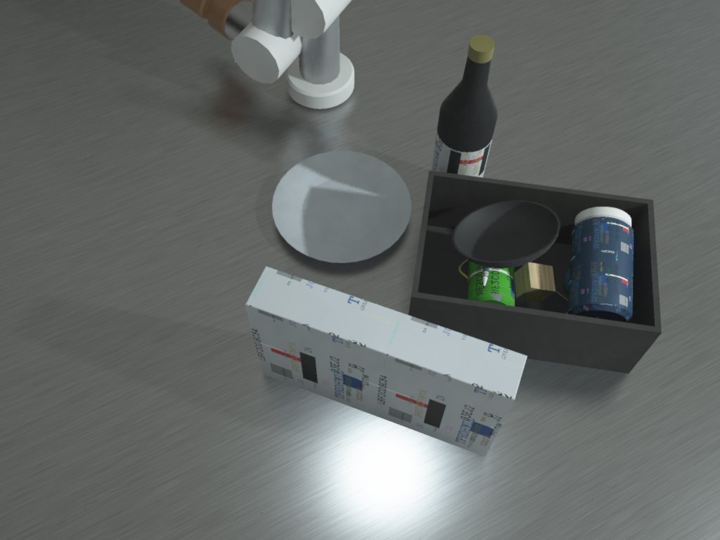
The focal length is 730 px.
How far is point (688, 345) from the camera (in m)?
0.993
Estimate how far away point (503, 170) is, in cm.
114.9
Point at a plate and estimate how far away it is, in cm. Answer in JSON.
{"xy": [341, 207], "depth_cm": 110.3}
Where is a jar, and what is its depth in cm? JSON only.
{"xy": [602, 265], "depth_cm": 90.3}
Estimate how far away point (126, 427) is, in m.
0.924
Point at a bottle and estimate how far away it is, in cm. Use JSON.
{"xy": [467, 117], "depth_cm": 92.9}
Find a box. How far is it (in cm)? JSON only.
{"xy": [383, 361], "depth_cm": 78.8}
